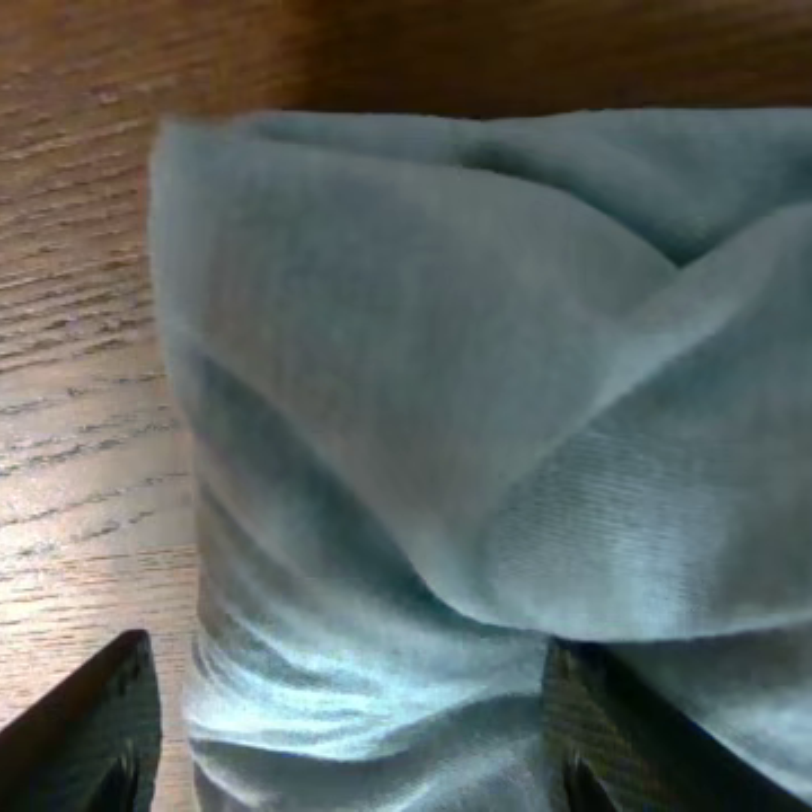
Prompt: Could you work out the full three-part move from my fingertips to the pale blue garment located at 621,368 in cm? Answer in a sentence.
Response: Using the gripper's own axes, the move from the fingertips to the pale blue garment located at 621,368 is 2.9cm right, 4.2cm up and 0.1cm forward.

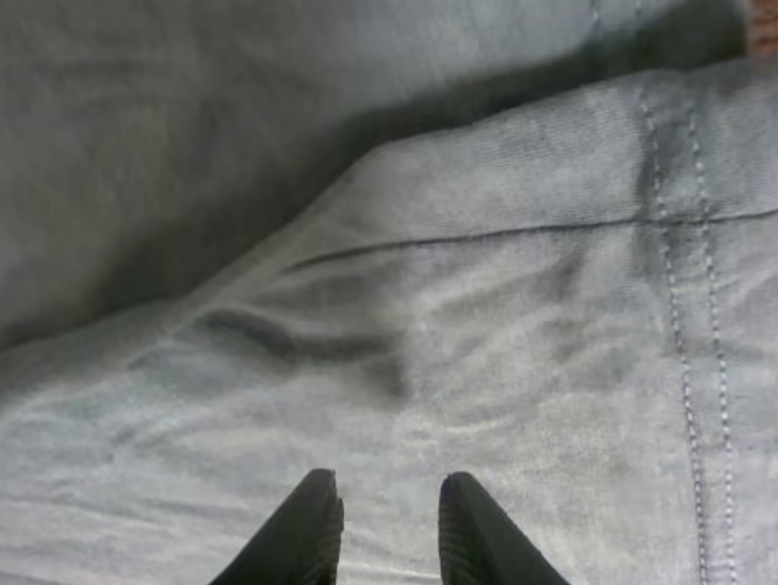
Prompt: Could you work out the full three-part move from my fingertips to the cloth located at 523,316 in cm? Answer in a sentence.
Response: Using the gripper's own axes, the move from the fingertips to the cloth located at 523,316 is 2.6cm right, 2.5cm up and 2.1cm forward.

